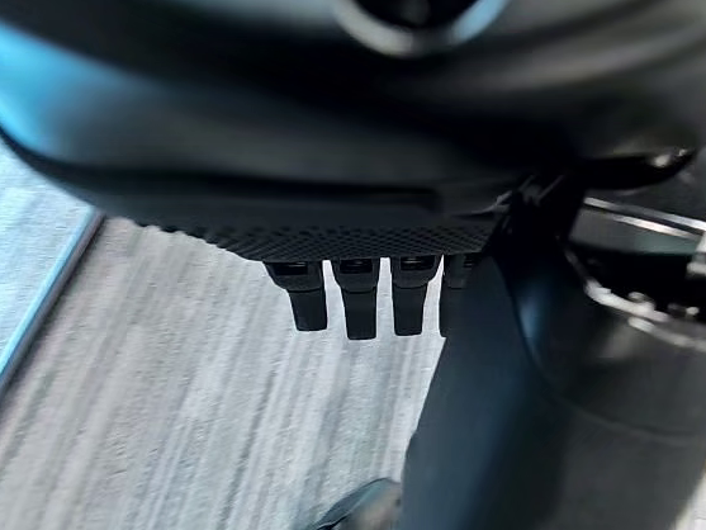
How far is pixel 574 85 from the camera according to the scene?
4.4 cm

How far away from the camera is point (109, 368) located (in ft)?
2.055

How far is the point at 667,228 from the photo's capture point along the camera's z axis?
0.173 feet

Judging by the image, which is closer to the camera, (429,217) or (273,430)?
(429,217)

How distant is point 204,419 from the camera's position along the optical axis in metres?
0.596

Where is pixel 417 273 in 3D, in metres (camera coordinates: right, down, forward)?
(0.023, 0.003, 0.133)

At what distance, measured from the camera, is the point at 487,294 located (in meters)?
0.065

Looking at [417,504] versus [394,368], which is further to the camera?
[394,368]

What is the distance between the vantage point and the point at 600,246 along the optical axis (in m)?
0.053

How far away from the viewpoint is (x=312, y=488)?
55.7cm

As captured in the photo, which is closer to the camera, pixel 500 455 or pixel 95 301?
pixel 500 455

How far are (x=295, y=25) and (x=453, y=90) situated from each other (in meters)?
0.020

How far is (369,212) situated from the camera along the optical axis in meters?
0.072

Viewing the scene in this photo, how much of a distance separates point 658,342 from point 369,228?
54 mm

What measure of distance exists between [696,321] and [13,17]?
89mm

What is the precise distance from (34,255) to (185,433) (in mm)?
413

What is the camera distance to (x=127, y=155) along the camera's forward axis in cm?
5.9

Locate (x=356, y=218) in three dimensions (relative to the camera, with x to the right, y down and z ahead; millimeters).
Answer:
(1, -9, 76)

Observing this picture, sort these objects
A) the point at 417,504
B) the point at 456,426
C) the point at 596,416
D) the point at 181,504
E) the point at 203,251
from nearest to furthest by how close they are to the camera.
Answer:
the point at 596,416 < the point at 456,426 < the point at 417,504 < the point at 181,504 < the point at 203,251

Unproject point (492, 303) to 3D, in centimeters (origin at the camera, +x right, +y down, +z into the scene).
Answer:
(2.4, 0.7, 6.3)

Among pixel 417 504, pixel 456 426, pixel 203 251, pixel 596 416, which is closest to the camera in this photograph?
pixel 596 416

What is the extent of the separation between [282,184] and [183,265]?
0.690 m
